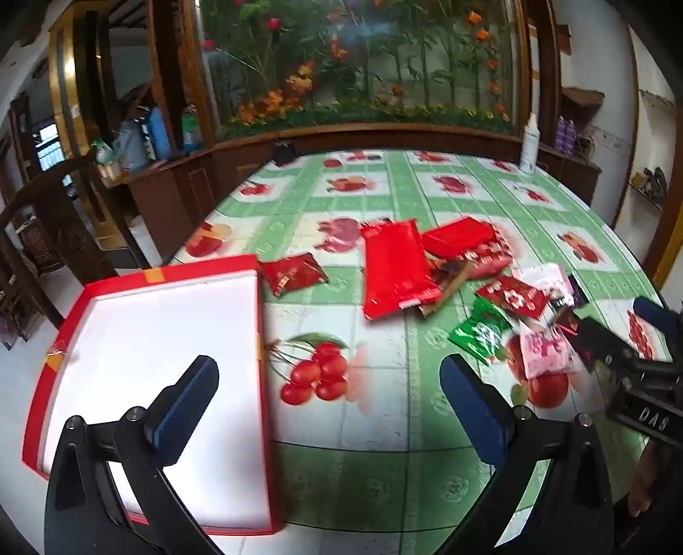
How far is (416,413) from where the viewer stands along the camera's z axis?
163mm

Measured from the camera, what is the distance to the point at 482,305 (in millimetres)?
208

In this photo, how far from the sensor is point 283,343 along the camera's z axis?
0.738 ft

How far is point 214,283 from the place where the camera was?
280 millimetres

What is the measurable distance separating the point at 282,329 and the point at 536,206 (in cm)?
50.6

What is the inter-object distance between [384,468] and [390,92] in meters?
1.474

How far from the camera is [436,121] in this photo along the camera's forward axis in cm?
111.9

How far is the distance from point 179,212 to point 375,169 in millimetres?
1283

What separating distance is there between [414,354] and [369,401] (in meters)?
0.055

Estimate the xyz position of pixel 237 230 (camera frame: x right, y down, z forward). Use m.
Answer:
(-0.142, -0.077, 0.391)

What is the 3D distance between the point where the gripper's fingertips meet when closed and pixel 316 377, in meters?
0.078

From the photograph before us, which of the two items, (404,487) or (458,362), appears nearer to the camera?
(458,362)

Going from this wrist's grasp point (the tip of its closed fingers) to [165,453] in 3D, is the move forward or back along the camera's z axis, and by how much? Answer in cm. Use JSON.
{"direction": "back", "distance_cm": 7.4}

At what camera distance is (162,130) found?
1169 millimetres

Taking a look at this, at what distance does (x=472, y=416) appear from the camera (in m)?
0.074

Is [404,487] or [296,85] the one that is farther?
[296,85]

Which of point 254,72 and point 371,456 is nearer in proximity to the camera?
point 371,456

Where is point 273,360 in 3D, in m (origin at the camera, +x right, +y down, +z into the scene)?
(-0.046, 0.068, 0.212)

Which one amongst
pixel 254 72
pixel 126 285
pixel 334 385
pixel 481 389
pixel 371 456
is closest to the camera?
pixel 481 389

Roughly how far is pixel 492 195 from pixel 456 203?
4.34 inches

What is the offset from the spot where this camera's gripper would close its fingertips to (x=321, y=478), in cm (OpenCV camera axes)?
(-0.5, 9.4, 0.5)

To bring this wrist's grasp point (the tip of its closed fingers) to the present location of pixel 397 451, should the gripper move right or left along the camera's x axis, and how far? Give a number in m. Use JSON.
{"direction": "right", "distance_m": 0.046}

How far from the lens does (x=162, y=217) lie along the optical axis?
139.0cm

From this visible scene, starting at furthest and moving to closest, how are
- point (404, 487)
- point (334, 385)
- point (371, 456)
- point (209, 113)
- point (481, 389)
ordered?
point (209, 113) → point (334, 385) → point (371, 456) → point (404, 487) → point (481, 389)

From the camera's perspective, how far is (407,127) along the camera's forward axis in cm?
111.1

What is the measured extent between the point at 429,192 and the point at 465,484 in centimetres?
44.2

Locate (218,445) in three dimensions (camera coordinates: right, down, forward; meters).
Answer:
(-0.077, 0.116, 0.146)
